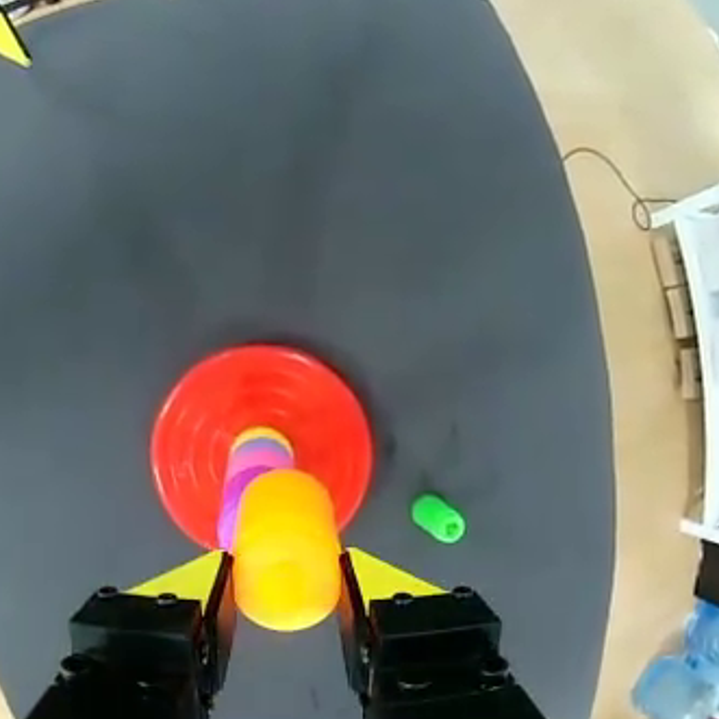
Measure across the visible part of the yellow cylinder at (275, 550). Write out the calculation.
Actual size ≈ 2.7 cm
Endpoints: (233, 550), (339, 550)
Apparent size = 339 - 233 = 106 px
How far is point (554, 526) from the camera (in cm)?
38.0
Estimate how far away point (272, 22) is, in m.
0.354
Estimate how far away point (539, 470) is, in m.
0.378
